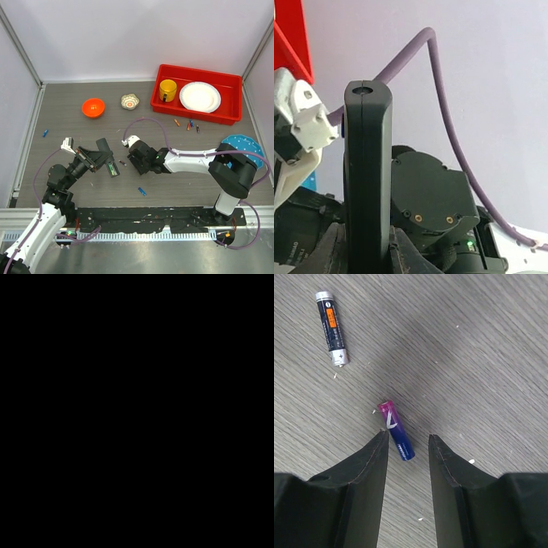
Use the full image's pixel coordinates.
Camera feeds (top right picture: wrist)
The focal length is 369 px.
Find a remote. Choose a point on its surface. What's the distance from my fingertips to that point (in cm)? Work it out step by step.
Where the fingertips would meet: pixel (367, 230), depth ≈ 14.9 cm
Remote: pixel (368, 174), depth ≈ 9.4 cm
Forward = object depth - fingertip depth = 9.4 - 14.9 = -5.5 cm
Right of the fingertips ≈ 0.1 cm
Down from the fingertips ≈ -2.1 cm
Total distance = sqrt(forward^2 + right^2 + down^2) = sqrt((-5.5)^2 + 0.1^2 + (-2.1)^2) = 5.9 cm
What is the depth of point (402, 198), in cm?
21.4
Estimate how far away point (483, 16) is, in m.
0.83
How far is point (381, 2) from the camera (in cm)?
84.1
